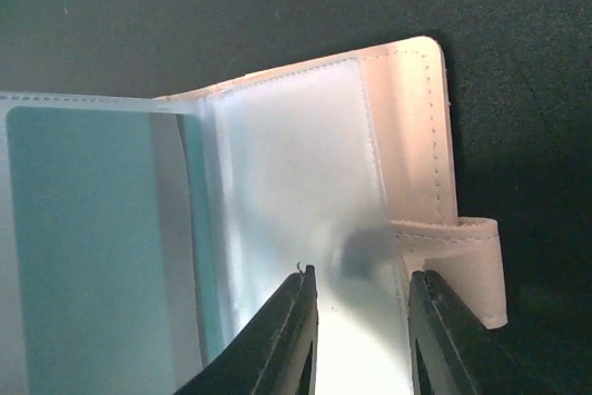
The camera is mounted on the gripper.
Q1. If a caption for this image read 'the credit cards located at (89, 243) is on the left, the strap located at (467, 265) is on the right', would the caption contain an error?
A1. no

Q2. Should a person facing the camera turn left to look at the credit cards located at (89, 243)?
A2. no

